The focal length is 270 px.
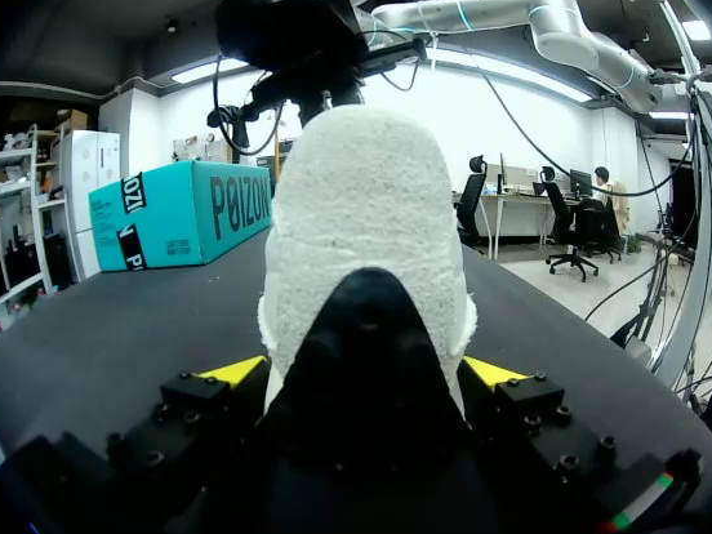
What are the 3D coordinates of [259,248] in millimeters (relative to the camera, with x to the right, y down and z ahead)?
(-165, -32, 448)

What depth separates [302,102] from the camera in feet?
0.54

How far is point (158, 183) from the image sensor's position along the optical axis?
0.32 metres

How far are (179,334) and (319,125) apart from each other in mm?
192

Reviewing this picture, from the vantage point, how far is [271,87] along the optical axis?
156mm

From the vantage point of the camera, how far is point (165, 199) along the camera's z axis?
0.33 m

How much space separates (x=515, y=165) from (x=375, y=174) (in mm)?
3919

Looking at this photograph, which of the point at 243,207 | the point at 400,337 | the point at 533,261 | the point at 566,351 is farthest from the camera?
the point at 533,261

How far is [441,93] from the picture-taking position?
2.79 metres

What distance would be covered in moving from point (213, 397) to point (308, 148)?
7.4cm

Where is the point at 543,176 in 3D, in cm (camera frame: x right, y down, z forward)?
(191.5, -93.6, 218.7)

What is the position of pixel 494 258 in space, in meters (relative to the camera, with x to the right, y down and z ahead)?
(1.566, -0.097, 2.798)

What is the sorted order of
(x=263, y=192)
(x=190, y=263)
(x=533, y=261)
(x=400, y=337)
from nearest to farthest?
(x=400, y=337) → (x=190, y=263) → (x=263, y=192) → (x=533, y=261)

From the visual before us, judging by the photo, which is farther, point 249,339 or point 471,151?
point 471,151

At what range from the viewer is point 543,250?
10.049 ft

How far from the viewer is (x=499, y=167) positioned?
292.5cm

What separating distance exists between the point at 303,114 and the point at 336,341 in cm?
17.0

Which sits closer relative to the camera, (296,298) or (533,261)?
(296,298)

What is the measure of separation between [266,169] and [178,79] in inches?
136.01

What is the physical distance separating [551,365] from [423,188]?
0.448ft

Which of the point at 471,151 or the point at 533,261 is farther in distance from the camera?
the point at 471,151

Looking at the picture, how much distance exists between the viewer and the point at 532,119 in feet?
9.27

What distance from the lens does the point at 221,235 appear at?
0.41m
